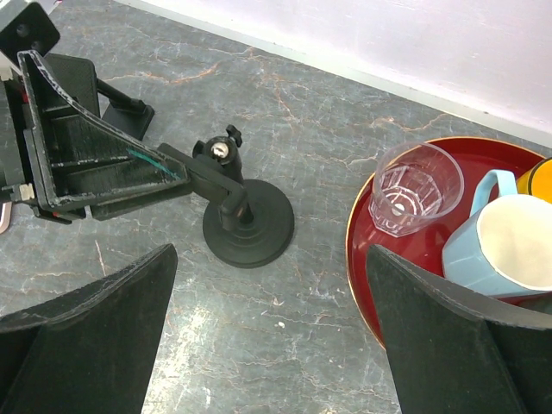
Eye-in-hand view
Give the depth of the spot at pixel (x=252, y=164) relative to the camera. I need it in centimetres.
45 centimetres
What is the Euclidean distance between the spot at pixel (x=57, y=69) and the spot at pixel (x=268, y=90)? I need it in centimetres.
26 centimetres
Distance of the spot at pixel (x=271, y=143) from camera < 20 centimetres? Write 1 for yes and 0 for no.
0
